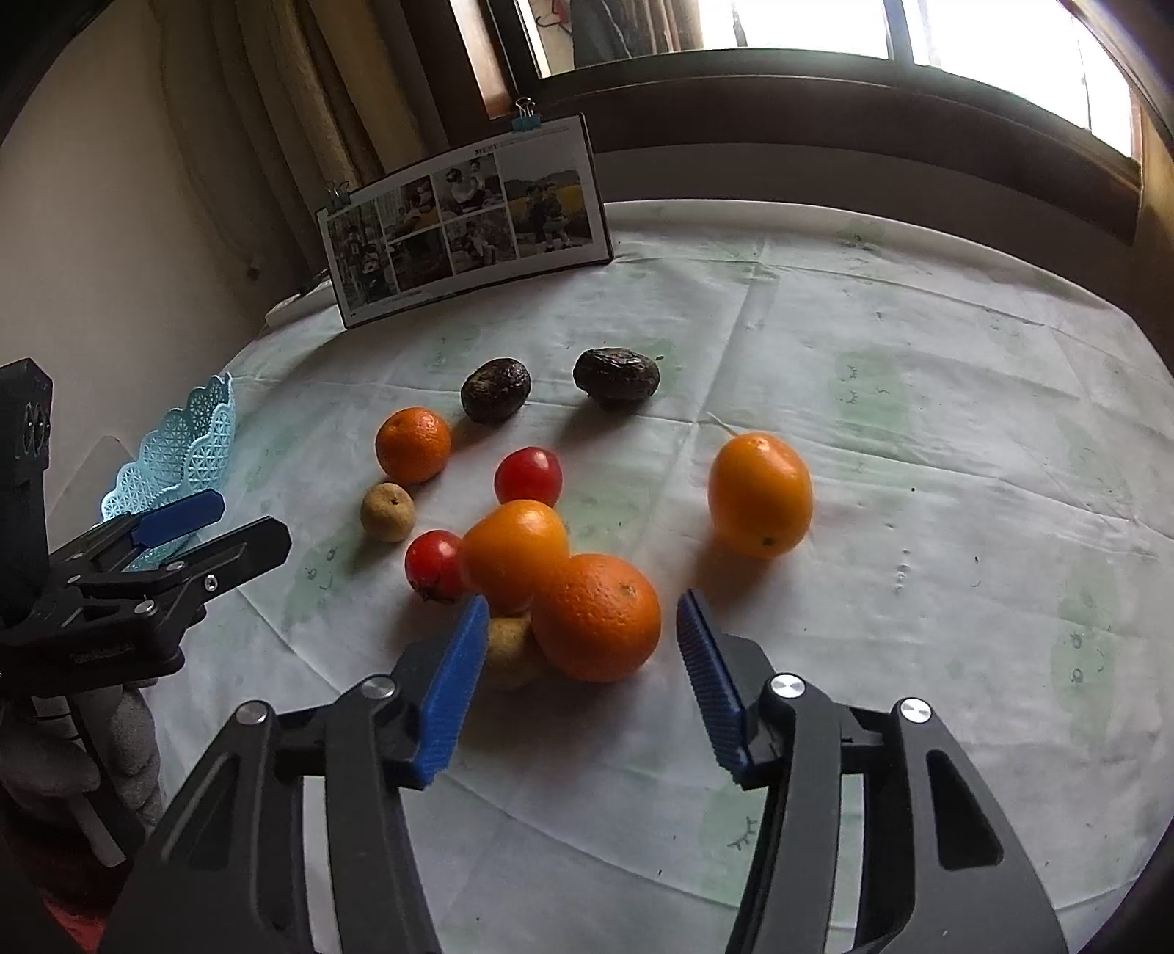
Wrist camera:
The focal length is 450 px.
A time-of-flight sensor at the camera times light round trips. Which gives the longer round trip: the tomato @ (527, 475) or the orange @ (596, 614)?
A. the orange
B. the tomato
B. the tomato
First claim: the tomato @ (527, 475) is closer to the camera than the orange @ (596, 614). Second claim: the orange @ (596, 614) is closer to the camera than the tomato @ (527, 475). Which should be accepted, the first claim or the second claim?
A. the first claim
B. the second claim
B. the second claim
